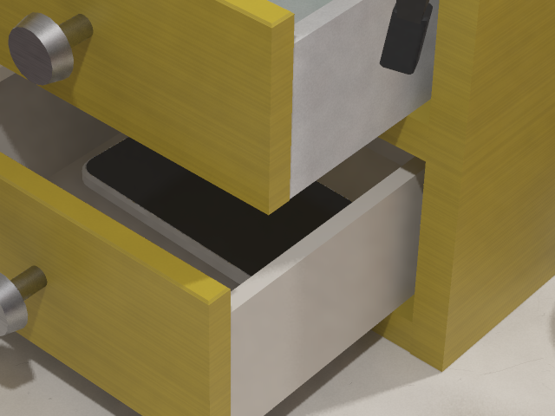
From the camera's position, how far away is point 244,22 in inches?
25.22

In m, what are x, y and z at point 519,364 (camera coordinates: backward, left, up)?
(-0.806, -0.106, -0.068)

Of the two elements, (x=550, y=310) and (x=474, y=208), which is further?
(x=550, y=310)

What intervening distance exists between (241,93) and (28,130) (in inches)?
8.18

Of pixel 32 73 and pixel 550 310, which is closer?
pixel 32 73

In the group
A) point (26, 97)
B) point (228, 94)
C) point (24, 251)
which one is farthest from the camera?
point (26, 97)

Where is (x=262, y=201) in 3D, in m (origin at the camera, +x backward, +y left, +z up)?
(-0.683, 0.006, 0.002)

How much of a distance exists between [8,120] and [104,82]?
0.126 m

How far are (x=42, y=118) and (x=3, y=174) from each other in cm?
11.4

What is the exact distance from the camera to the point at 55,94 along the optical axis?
741 millimetres

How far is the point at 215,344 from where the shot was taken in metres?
0.695

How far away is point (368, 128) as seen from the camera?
71.8 centimetres

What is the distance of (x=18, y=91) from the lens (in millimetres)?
825

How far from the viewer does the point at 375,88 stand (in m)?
0.709

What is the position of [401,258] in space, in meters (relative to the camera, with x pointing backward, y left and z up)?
(-0.789, -0.053, -0.022)

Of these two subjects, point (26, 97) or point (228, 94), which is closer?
point (228, 94)

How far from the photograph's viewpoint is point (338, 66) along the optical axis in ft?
2.234

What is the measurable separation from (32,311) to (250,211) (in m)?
0.121

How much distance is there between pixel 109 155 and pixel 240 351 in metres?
0.185

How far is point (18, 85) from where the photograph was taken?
32.42 inches

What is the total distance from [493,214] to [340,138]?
99 millimetres

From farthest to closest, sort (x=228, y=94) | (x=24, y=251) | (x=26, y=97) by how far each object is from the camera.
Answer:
1. (x=26, y=97)
2. (x=24, y=251)
3. (x=228, y=94)

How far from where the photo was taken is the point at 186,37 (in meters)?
0.666
